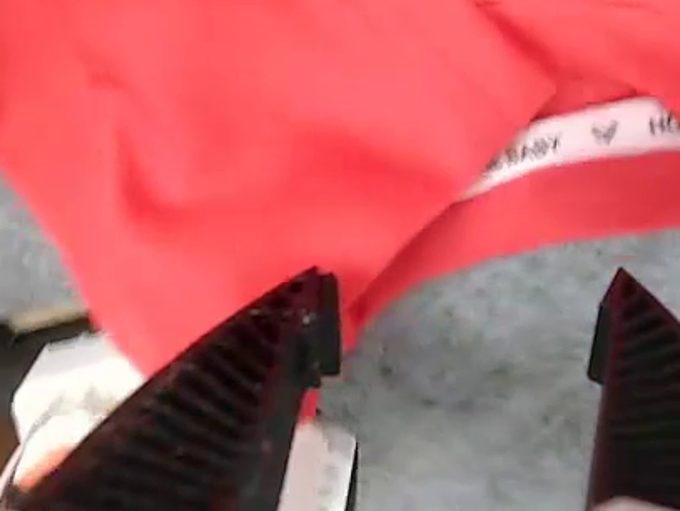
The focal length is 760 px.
Give the 3D distance separating the red shirt at (197, 2) and pixel (211, 478). (Unit: centimetres) Number only. -> 10
Checking: how far is the red shirt at (197, 2) from my camera right now? (Unit: centimetres) Number only. -> 15
So which is further, pixel (639, 9) or pixel (645, 398)? -> pixel (639, 9)
